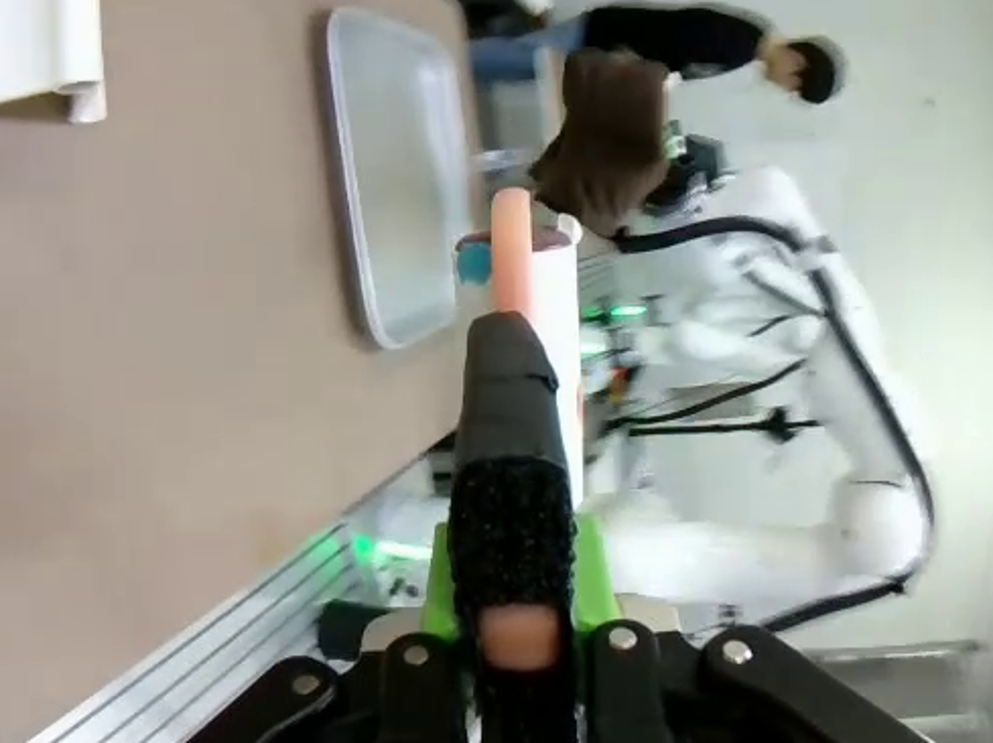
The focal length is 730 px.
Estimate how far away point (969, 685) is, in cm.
324.6
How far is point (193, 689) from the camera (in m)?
0.660
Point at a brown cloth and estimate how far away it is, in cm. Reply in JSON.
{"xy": [602, 161], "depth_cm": 61.1}
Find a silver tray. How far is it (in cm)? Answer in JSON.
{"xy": [394, 94], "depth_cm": 82.5}
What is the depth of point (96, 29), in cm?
30.5
